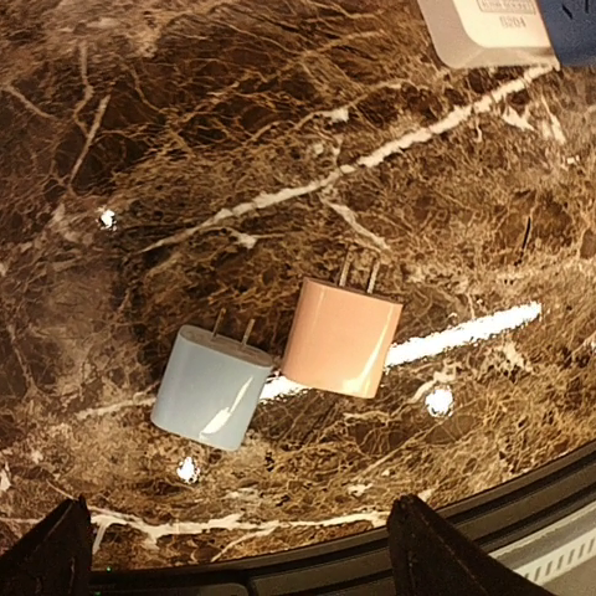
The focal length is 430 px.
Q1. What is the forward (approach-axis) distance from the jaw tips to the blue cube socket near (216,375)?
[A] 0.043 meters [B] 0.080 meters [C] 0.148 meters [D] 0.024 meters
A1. B

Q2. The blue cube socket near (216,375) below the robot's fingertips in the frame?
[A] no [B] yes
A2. A

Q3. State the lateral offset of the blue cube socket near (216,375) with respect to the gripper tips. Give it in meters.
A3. 0.010 meters to the left

